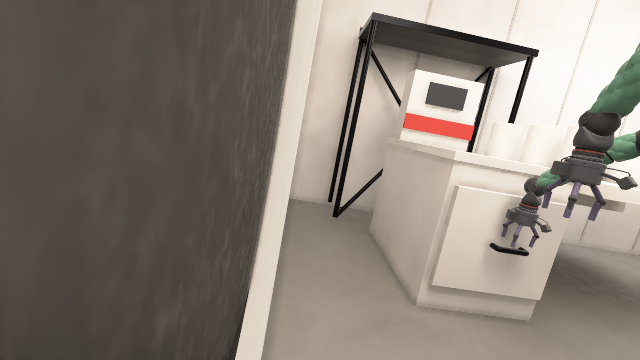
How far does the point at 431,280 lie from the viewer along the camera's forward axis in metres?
1.308

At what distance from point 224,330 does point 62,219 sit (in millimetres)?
699

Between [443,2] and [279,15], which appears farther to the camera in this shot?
[443,2]

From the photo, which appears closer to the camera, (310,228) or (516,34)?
(310,228)

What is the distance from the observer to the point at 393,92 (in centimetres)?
246.1

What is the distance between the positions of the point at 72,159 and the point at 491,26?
319.4 cm

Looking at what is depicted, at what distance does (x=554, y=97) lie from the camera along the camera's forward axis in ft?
8.924

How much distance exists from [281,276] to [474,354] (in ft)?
2.727

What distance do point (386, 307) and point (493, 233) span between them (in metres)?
0.560

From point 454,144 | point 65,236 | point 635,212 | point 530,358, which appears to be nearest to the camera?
point 65,236

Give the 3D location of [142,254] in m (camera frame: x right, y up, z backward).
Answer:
(-0.134, -0.056, -0.224)

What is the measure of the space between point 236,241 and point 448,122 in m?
1.755

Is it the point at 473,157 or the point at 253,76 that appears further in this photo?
the point at 473,157

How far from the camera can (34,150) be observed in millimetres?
117

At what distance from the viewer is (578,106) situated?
2750 millimetres

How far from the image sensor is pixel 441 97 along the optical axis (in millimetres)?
1946

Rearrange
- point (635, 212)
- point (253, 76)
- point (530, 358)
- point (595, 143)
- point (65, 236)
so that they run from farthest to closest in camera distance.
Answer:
point (635, 212)
point (530, 358)
point (595, 143)
point (253, 76)
point (65, 236)

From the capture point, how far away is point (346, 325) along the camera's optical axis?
1.128m

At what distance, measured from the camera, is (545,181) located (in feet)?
3.587

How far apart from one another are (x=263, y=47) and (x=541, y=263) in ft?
4.764

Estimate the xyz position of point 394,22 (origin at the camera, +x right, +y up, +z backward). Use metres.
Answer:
(0.515, 1.088, -2.045)

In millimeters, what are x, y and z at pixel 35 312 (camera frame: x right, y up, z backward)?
(-126, -59, -131)

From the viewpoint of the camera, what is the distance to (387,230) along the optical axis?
74.06 inches
